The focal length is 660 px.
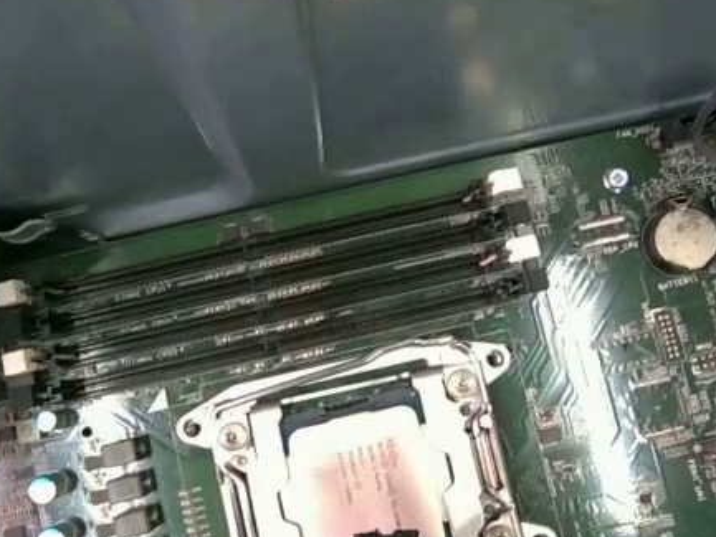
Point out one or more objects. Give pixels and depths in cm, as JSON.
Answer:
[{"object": "motherboard socket", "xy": [253, 433], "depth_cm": 19.0}]

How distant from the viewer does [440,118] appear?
0.584 ft

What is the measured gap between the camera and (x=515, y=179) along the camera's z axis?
19.3cm

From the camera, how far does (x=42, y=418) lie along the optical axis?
0.186m

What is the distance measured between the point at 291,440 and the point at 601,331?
0.329 feet

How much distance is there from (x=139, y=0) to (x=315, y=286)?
0.368 ft

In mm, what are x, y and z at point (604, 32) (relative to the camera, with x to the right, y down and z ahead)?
(55, -53, 150)

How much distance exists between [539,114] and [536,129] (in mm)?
13

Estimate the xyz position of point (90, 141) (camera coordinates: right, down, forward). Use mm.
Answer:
(-60, -28, 146)

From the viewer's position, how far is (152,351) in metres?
0.198

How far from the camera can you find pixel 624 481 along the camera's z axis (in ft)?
0.642

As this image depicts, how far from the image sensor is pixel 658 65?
0.581 feet

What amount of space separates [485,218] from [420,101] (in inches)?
1.96

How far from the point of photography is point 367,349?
199 mm

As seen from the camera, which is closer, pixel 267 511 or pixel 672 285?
pixel 267 511

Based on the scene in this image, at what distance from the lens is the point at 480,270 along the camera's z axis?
20.2 centimetres
